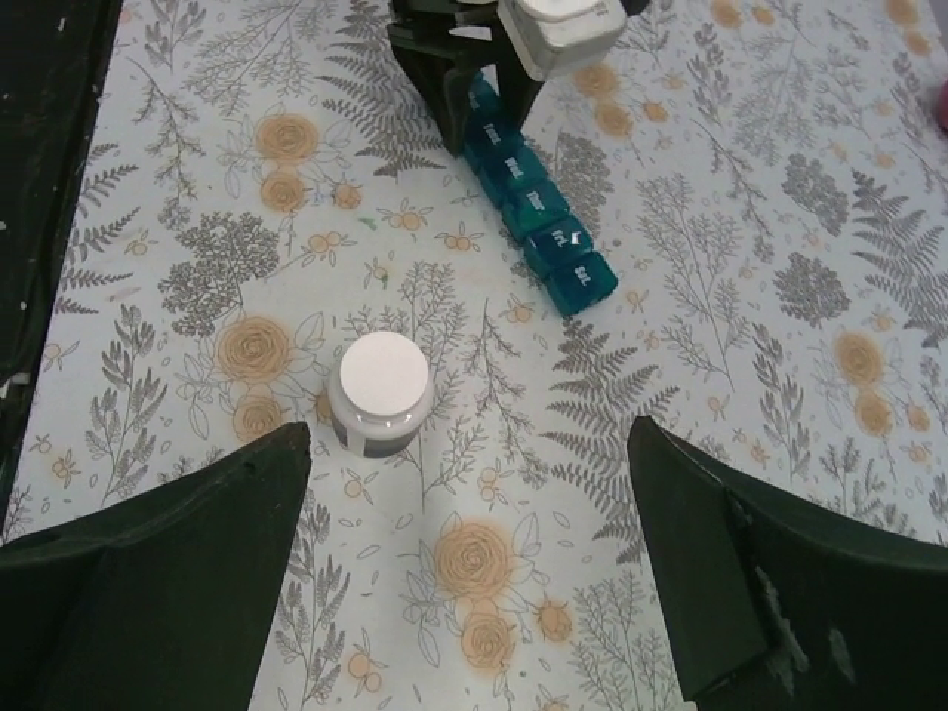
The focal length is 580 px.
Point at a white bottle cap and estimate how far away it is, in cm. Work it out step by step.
Location: (382, 369)
Opposite edges: (339, 374), (428, 374)
Span in the image = 428 - 339 = 89 px
Physical span ≈ 3.8 cm
Distance = focal length × physical span / span in the image = 580 × 3.8 / 89 = 24.8 cm
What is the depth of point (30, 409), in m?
0.30
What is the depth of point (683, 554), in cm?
11.2
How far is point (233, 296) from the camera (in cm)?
33.9
